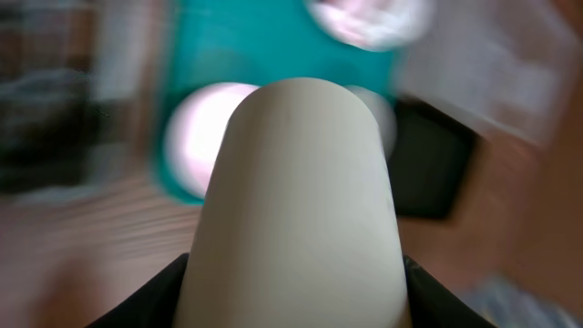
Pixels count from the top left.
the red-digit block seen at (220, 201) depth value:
no red-digit block visible
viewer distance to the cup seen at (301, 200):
3 in
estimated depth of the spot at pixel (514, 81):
24 in
